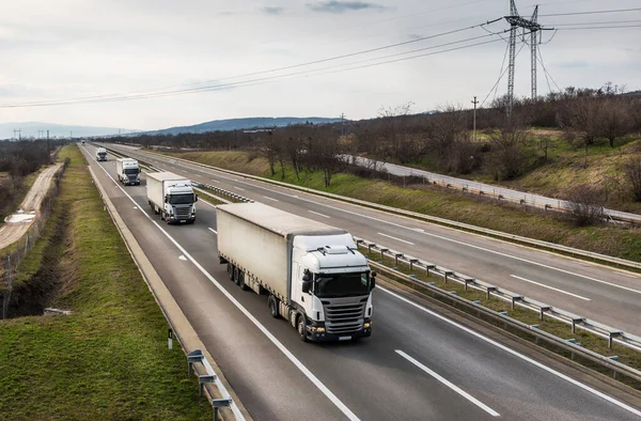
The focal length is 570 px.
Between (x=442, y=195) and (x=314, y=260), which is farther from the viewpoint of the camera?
(x=442, y=195)

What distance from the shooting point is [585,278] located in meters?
26.4

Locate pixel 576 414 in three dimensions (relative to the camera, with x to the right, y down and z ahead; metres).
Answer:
(5.85, 4.66, 13.15)

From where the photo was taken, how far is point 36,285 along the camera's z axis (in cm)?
2914

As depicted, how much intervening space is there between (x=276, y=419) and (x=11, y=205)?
5534 cm

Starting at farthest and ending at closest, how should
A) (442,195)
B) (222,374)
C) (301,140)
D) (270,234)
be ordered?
(301,140), (442,195), (270,234), (222,374)

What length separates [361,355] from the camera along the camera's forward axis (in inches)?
669

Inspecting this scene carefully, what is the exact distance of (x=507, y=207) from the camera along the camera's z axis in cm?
4231

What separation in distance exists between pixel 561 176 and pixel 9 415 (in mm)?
52545

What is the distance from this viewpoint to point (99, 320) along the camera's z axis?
20219 mm

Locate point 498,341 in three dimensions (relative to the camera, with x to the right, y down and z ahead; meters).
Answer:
(5.61, 4.13, 18.12)

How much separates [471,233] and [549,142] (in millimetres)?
34693

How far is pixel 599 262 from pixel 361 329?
18.0m

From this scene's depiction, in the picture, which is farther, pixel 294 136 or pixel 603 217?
pixel 294 136

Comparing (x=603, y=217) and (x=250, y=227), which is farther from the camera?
(x=603, y=217)

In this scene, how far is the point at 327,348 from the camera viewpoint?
693 inches

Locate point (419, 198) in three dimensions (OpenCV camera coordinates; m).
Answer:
(8.88, -1.10, 51.62)

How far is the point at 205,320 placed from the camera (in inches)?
805

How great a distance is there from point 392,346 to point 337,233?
4175 millimetres

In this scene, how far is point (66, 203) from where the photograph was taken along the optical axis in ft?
189

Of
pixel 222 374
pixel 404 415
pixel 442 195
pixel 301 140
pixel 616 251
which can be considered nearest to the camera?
pixel 404 415

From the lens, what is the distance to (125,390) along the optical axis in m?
14.2

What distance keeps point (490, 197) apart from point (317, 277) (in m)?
34.0
